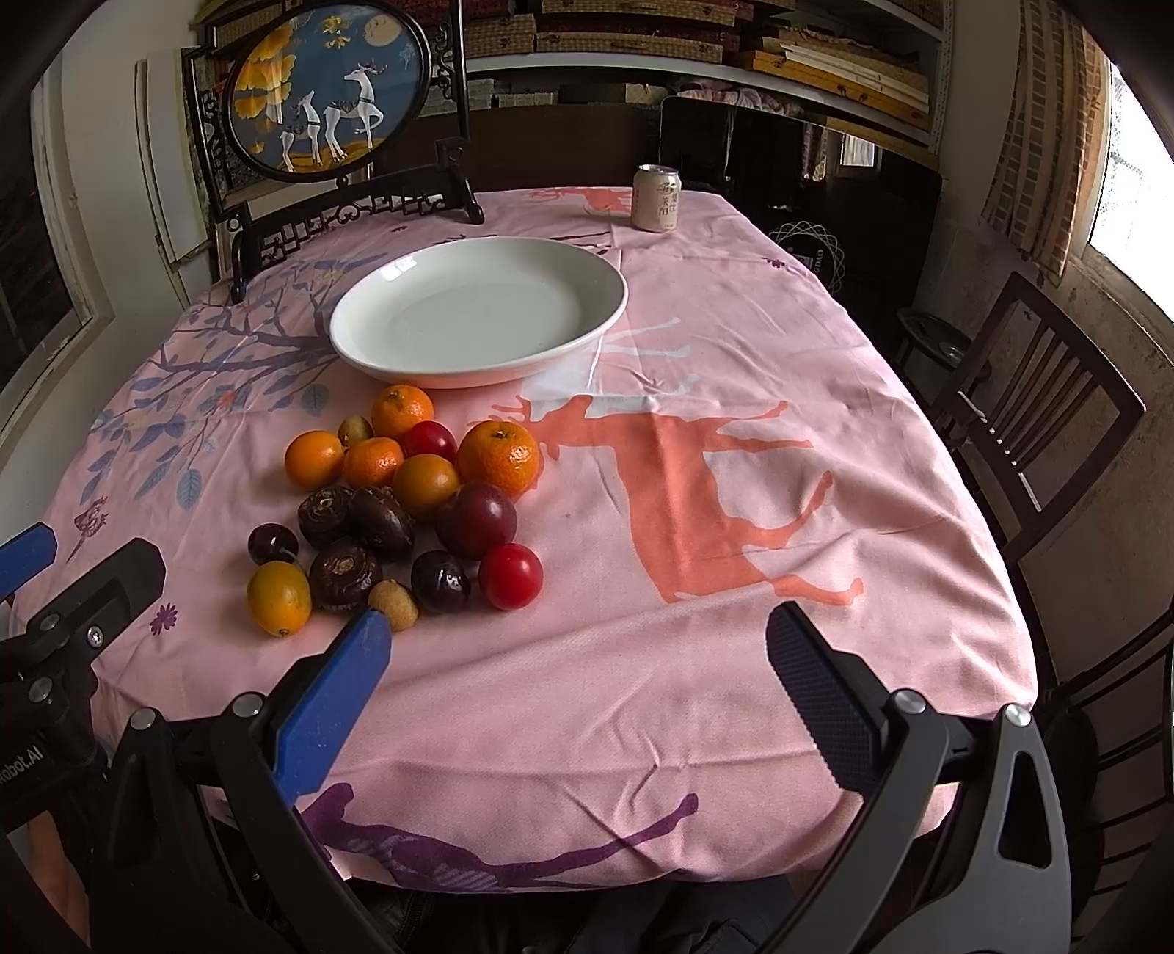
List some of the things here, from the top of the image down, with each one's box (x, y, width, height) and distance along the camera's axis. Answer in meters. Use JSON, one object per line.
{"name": "silver beverage can", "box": [631, 164, 51, 68], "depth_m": 0.497}
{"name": "white oval plate", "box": [329, 237, 298, 151], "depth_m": 0.379}
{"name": "orange fruit", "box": [371, 385, 63, 55], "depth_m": 0.259}
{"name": "orange fruit", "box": [457, 420, 84, 79], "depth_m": 0.236}
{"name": "red cherry tomato", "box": [400, 420, 58, 42], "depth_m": 0.253}
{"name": "orange fruit", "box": [285, 430, 59, 61], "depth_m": 0.240}
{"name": "orange fruit", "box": [342, 437, 62, 52], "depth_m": 0.236}
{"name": "orange fruit", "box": [392, 454, 68, 68], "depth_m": 0.226}
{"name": "dark purple plum", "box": [435, 481, 82, 79], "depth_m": 0.209}
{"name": "dark brown mushroom", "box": [297, 484, 56, 66], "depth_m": 0.218}
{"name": "dark brown mushroom", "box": [349, 487, 66, 74], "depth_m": 0.204}
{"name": "dark brown mushroom", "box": [308, 539, 75, 74], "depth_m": 0.198}
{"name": "red cherry tomato", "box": [478, 542, 66, 69], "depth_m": 0.198}
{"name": "orange fruit", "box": [247, 561, 65, 76], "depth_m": 0.178}
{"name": "small brown longan", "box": [368, 580, 51, 53], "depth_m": 0.190}

